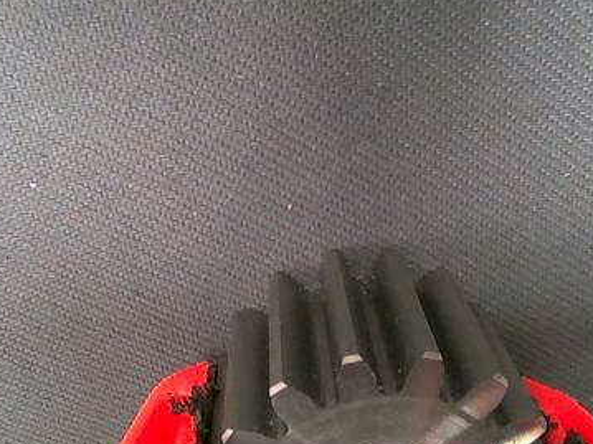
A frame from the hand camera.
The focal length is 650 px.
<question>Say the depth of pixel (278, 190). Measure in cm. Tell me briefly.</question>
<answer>The camera sees pixel (278, 190) at a depth of 8.4 cm.</answer>
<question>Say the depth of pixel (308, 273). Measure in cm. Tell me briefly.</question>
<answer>The camera sees pixel (308, 273) at a depth of 8.9 cm.</answer>
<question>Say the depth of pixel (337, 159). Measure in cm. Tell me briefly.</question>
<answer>The camera sees pixel (337, 159) at a depth of 8.2 cm.</answer>
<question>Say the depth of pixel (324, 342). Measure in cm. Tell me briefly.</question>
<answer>The camera sees pixel (324, 342) at a depth of 8.1 cm.</answer>
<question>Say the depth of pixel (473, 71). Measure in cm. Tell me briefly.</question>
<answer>The camera sees pixel (473, 71) at a depth of 7.8 cm.</answer>
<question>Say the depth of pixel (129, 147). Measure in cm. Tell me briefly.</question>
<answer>The camera sees pixel (129, 147) at a depth of 8.0 cm.</answer>
